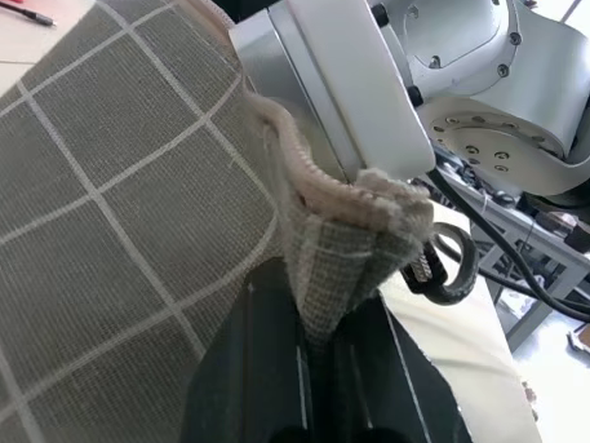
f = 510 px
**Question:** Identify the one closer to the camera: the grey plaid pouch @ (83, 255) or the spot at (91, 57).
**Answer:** grey plaid pouch @ (83, 255)

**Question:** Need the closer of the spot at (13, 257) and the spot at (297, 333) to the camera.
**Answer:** spot at (297, 333)

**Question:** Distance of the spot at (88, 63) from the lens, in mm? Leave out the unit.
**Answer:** 145

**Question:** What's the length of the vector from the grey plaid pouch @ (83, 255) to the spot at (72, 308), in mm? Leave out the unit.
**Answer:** 13

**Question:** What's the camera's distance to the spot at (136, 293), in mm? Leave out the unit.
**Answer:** 105

